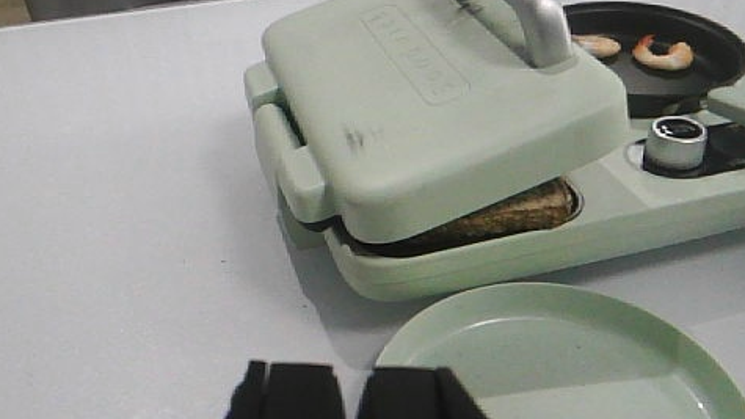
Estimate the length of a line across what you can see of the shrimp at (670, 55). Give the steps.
Actual size ≈ 4.3 cm
Opposite edges: (635, 47), (691, 60)
Apparent size = √((691 - 635)² + (60 - 47)²) = 57 px
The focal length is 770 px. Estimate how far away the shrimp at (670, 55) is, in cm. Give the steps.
Depth = focal length × actual size / apparent size = 770 × 4.3 / 57 = 58.1 cm
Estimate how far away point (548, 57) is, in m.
0.424
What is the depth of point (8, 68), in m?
0.761
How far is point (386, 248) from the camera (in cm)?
41.9
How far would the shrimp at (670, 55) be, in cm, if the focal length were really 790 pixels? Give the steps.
Depth = focal length × actual size / apparent size = 790 × 4.3 / 57 = 59.6 cm
